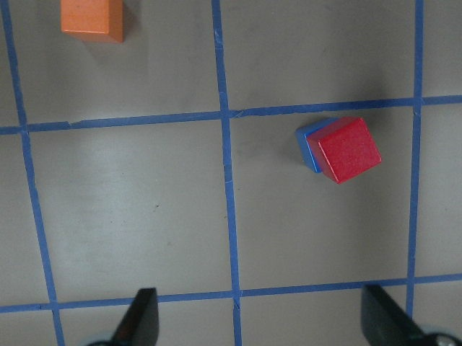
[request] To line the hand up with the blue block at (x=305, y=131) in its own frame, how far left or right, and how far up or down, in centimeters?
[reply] 7 centimeters to the right, 8 centimeters up
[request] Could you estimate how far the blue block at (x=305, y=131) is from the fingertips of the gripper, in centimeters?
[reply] 25 centimeters
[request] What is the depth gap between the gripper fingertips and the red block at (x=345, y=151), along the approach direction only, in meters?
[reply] 0.17 meters
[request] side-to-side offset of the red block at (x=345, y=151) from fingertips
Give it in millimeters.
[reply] 97 millimeters to the right
